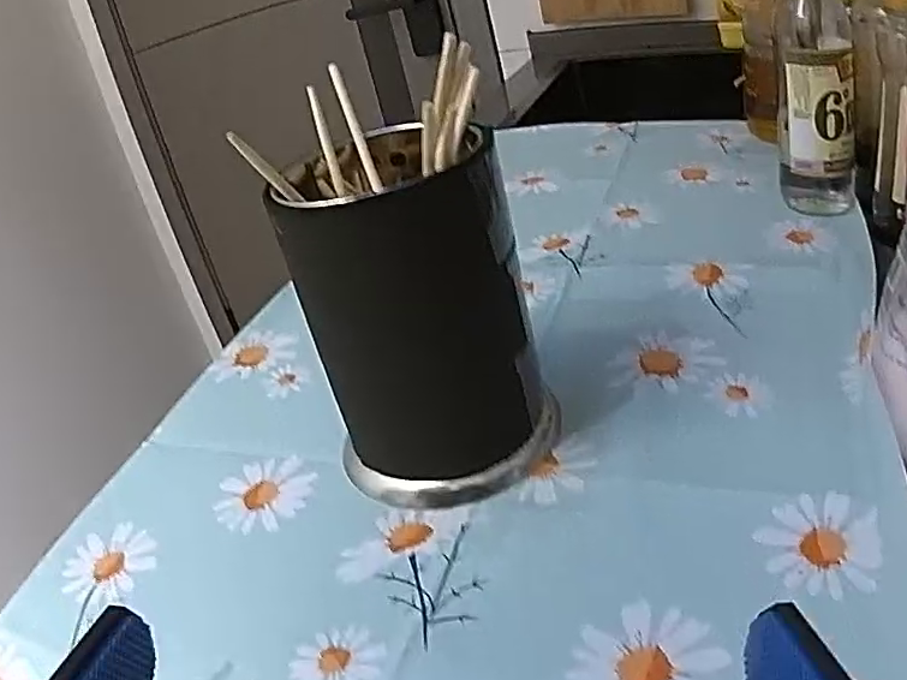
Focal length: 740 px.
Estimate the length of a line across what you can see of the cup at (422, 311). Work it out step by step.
Real size ~ 19.3 cm
Opposite edges: (368, 135), (480, 498)
Size in pixels = sqrt((480 - 368)**2 + (498 - 135)**2) = 380 px
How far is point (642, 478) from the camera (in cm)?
34.6
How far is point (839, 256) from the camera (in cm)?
46.4
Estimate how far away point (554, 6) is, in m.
1.123
